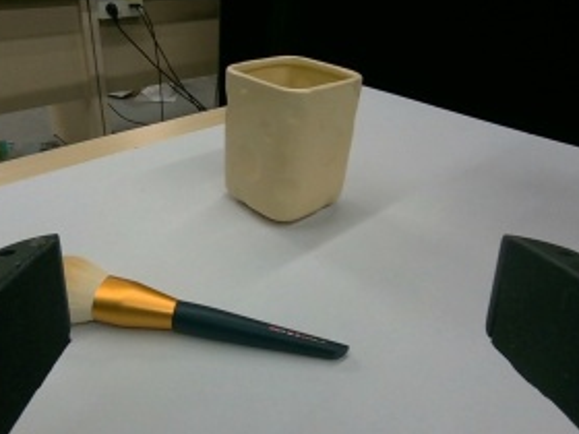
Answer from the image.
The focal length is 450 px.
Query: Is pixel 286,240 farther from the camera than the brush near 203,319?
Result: yes
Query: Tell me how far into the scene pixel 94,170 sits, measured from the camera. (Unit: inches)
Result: 16.1 in
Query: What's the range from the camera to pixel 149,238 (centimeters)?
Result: 32.3 cm
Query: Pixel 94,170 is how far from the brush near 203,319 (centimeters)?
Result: 23.9 cm
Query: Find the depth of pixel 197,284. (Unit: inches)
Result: 11.3 in
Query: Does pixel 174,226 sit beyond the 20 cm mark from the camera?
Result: yes
